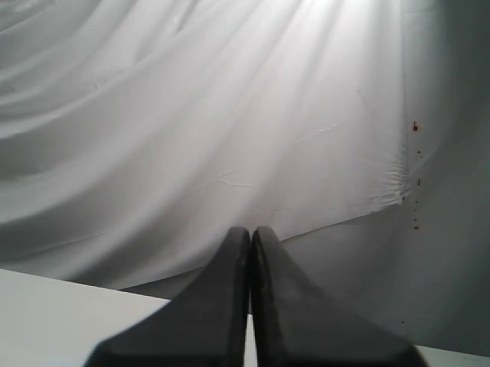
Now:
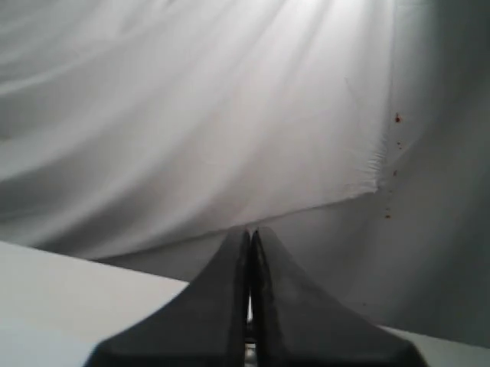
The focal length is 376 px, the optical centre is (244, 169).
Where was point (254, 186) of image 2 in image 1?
[276, 205]
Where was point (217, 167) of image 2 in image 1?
[238, 189]
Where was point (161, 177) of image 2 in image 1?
[184, 202]
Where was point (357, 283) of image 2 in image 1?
[390, 297]
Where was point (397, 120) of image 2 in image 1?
[415, 128]
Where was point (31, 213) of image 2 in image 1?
[63, 247]
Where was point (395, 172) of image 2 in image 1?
[418, 180]
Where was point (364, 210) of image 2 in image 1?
[389, 222]
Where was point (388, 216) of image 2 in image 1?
[417, 228]
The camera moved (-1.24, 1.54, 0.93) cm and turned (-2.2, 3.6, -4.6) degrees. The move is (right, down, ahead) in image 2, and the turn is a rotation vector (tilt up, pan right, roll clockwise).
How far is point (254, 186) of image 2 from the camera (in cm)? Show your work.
Same point in image 1: (276, 205)
Lens distortion: small
Corrected for the turn = (276, 205) rotated by (2.2, -3.6, 4.6) degrees = (250, 192)
Shift in y = 192 - 186 = 6 px, too small to triangulate
Estimated depth ≈ 102.4 cm
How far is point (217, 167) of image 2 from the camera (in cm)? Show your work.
Same point in image 1: (238, 189)
Lens distortion: small
Corrected for the turn = (238, 189) rotated by (2.2, -3.6, 4.6) degrees = (213, 173)
Shift in y = 173 - 167 = 6 px, too small to triangulate
Estimated depth ≈ 102.9 cm
